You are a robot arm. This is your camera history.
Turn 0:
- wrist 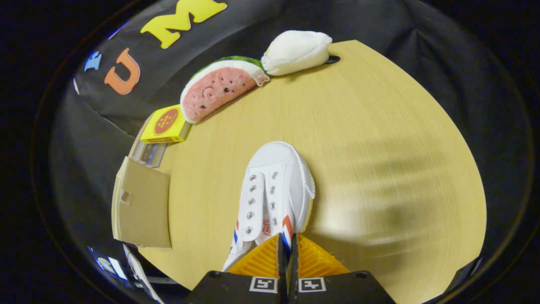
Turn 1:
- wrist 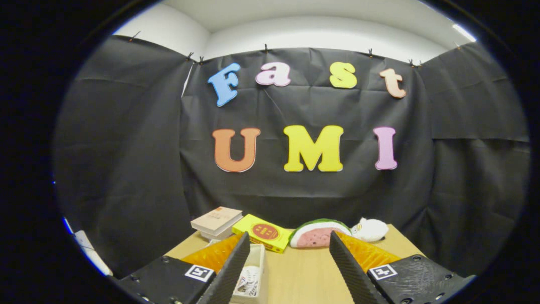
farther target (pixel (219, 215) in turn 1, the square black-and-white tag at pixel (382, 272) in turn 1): pixel (219, 215) in turn 1
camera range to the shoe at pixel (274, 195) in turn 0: 158mm
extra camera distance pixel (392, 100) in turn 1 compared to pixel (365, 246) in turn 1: 758mm
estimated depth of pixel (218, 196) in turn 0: 295mm
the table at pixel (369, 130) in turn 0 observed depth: 210mm
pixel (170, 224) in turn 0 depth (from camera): 346mm
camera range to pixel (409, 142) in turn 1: 799mm
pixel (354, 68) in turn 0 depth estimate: 311mm
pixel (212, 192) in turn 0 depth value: 311mm
